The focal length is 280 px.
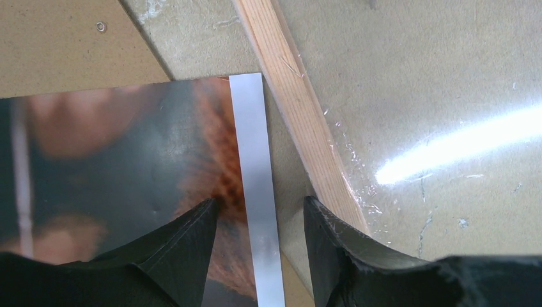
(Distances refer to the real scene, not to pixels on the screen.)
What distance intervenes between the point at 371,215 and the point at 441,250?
0.051m

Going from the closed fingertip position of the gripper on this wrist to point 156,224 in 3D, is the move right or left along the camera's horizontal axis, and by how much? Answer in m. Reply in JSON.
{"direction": "left", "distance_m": 0.058}

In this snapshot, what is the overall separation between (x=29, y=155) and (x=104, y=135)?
0.041 meters

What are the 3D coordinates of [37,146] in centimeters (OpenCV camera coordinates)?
(-12.3, -0.5, 14.0)

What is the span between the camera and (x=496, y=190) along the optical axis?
158 mm

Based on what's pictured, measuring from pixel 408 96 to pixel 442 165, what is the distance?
45 mm

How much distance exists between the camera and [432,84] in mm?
144

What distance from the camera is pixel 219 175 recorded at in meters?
0.147

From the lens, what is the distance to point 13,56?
0.428 ft

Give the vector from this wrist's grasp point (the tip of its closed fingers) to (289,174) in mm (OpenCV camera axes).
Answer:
(16, -15, 4)

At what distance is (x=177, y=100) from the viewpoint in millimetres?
138

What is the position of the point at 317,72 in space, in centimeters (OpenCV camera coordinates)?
(2.2, -4.3, 14.0)

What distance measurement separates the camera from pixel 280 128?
0.479 feet

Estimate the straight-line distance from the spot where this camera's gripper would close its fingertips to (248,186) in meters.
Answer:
0.011

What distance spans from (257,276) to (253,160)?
7.0 cm

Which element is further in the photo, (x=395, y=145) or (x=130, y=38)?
(x=395, y=145)

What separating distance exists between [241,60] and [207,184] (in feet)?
0.219

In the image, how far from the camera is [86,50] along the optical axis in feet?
0.430

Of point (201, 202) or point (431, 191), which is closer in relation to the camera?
point (201, 202)

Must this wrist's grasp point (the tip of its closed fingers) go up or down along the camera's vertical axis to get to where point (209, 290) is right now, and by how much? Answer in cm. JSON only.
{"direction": "down", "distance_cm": 5.5}

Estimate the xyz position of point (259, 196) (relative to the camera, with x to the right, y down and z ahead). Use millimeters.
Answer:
(-8, 22, 150)

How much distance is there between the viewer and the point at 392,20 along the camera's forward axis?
0.447ft

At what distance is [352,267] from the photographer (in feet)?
0.204

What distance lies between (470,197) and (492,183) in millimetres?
15
